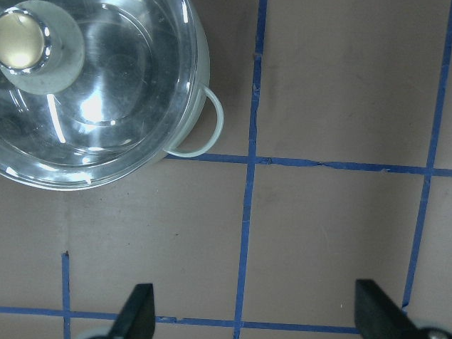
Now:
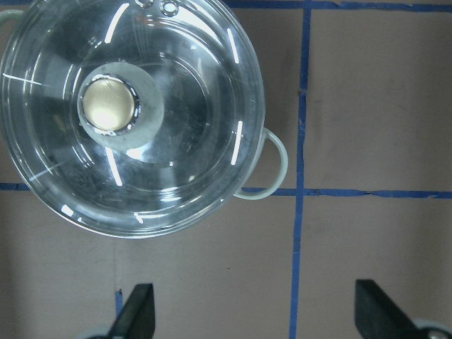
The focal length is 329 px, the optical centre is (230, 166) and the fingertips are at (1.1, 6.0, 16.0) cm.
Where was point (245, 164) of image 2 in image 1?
[178, 119]
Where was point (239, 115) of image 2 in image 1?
[174, 67]
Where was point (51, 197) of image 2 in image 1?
out of view
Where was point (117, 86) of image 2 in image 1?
[27, 22]
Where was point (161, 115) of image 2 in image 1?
[81, 58]
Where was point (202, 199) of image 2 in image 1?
[134, 154]
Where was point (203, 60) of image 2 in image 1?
[146, 12]
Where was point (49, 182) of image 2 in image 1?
out of view
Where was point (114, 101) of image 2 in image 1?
[23, 37]
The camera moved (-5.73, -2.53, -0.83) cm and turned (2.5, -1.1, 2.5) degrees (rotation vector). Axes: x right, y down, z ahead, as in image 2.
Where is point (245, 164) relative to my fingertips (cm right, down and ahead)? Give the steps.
Same point in image 1: (178, 119)
Lens distortion: small
With the camera's turn undone = (178, 119) rotated by (-2.5, 1.1, -2.5) degrees = (183, 136)
Disparity in x = 183 - 245 = -62 px
Pixels from centre = 183 - 230 = -47 px
Depth = (focal length * move right - pixels from centre * move ahead) / disparity = (329 * (-5.73) - (-47) * (-0.83)) / (-62) = (-1885.17 - 39.01) / (-62) = -1924.18 / (-62) = 31.0 cm
Right of the camera = (x - centre x) * depth / focal length = (245 - 230) * 31.0 / 329 = 1.4 cm
Down from the camera = (y - centre y) * depth / focal length = (164 - 166) * 31.0 / 329 = -0.2 cm
Offset = (right, down, depth) - fingertips = (1.4, -0.2, 31.0) - (1.1, 6.0, 16.0) = (0.3, -6.2, 15.0) cm
Between the fingers? no
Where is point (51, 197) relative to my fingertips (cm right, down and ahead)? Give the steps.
Same point in image 1: out of view, so can't triangulate
Estimated depth: about 31.4 cm
Right of the camera = (x - centre x) * depth / focal length = (51 - 230) * 31.4 / 329 = -17.1 cm
Down from the camera = (y - centre y) * depth / focal length = (197 - 166) * 31.4 / 329 = 3.0 cm
Offset = (right, down, depth) - fingertips = (-17.1, 3.0, 31.4) - (1.1, 6.0, 16.0) = (-18.2, -3.0, 15.4) cm
Between the fingers? no
